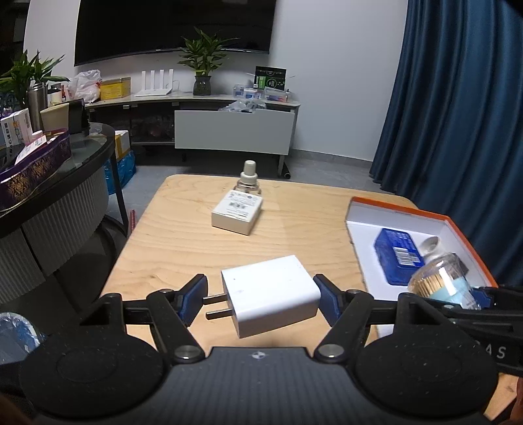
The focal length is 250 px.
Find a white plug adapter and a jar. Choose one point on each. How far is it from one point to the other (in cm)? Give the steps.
White plug adapter: at (269, 294), depth ≈ 12.9 cm
Jar: at (441, 284), depth ≈ 13.2 cm
Offset in the image plane ≈ 12.0 cm
Depth offset = 13.2 - 12.9 = 0.3 cm
Straight-line distance = √(offset in the image plane² + depth offset²) = √(12.0² + 0.3²) = 12.0 cm
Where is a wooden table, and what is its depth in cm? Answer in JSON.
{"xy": [183, 235], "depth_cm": 33.7}
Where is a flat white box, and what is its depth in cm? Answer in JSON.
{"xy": [236, 212], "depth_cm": 35.3}
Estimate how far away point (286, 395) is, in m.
0.044
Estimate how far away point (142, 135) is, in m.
1.270
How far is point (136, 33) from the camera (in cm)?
105.3
